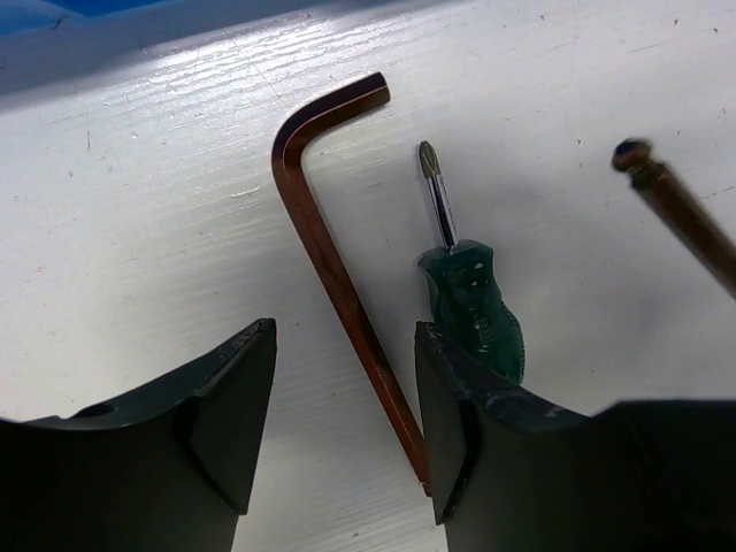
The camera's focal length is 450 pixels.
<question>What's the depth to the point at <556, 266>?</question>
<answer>roughly 7.3 inches</answer>
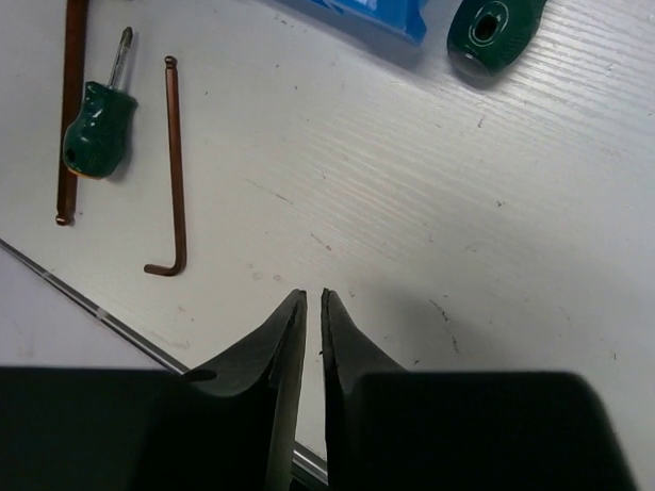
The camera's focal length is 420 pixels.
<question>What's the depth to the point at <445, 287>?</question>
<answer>roughly 9.1 inches</answer>
